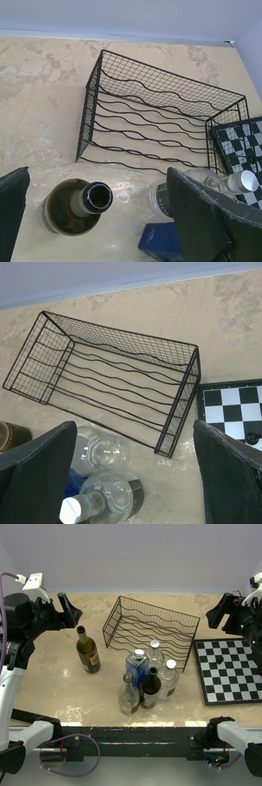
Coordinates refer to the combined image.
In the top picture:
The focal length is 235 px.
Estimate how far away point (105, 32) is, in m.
0.685
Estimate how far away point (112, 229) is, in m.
0.495
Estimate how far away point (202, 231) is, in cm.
9.3
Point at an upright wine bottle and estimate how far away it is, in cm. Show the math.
Position in the image: (61, 214)
Edge pixels: (72, 235), (81, 179)
Size in pixels = √((81 − 72)² + (235 − 179)²) = 57 px
True size ≈ 6.9 cm
Distance = focal length × true size ÷ size in pixels = 235 × 6.9 ÷ 57 = 28.4 cm
